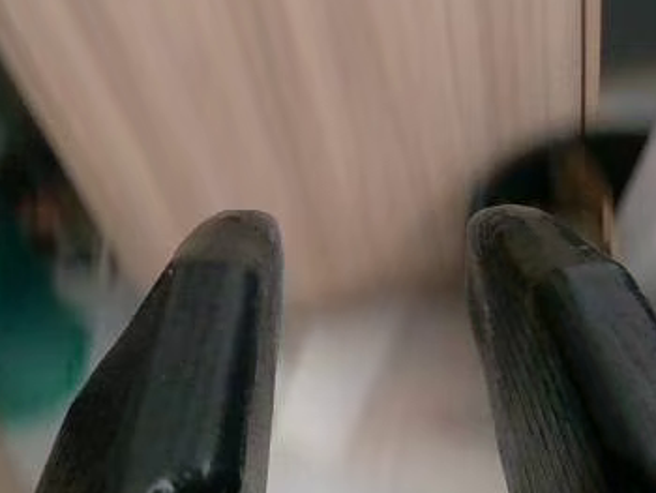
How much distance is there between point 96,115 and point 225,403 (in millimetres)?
748

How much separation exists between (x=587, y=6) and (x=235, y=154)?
397mm

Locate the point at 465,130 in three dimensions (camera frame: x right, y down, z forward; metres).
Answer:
(0.154, -0.130, 0.846)

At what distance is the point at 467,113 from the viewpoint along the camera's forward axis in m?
0.829

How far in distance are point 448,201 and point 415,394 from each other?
24.7cm

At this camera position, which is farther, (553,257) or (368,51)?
(368,51)

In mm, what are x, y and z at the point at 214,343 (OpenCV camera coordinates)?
(-10, 8, 67)

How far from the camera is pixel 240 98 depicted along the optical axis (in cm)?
77.0

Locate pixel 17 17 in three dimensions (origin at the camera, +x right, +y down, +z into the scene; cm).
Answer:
(-28.2, -20.7, 67.1)

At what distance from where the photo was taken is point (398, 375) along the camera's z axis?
996 mm

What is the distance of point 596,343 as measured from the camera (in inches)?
2.60

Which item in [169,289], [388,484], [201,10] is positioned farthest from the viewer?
[388,484]

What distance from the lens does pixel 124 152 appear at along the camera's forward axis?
799mm

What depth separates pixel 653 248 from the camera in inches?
33.22

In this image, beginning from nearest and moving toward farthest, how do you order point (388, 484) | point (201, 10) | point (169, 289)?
point (169, 289), point (201, 10), point (388, 484)

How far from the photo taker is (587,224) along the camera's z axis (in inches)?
31.78

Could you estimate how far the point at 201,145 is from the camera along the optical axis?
2.643 feet

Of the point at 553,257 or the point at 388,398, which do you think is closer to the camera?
the point at 553,257

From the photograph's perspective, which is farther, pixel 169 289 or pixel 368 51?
pixel 368 51

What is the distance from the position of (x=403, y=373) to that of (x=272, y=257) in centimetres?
93.0

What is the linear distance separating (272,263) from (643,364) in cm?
3.9

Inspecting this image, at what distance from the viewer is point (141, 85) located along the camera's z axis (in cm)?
74.2

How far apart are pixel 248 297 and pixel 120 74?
707 millimetres
